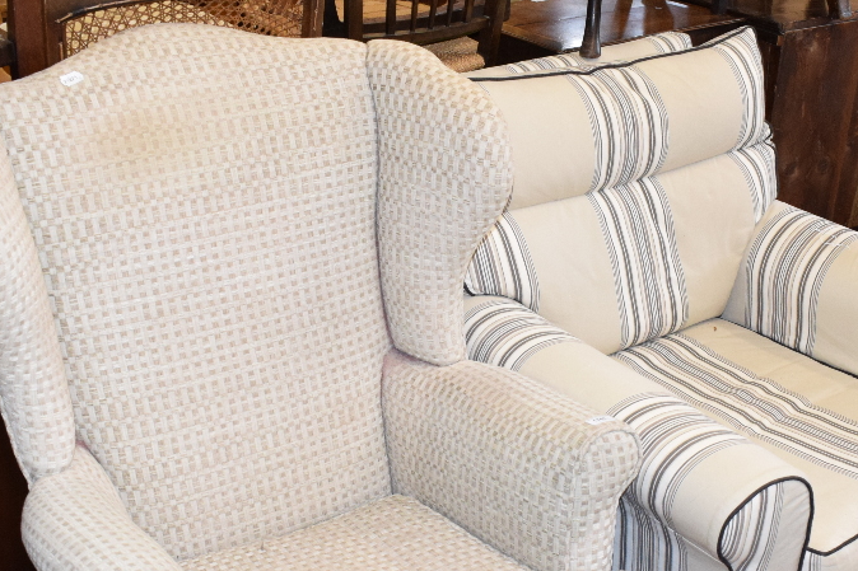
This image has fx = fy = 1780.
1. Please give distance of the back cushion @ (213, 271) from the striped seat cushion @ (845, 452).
About 85 cm, straight-line.
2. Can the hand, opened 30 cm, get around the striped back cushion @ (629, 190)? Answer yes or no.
no
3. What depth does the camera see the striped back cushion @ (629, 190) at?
The camera is 250 cm from the striped back cushion @ (629, 190).
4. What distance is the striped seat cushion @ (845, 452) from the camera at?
It's roughly 233 cm from the lens.
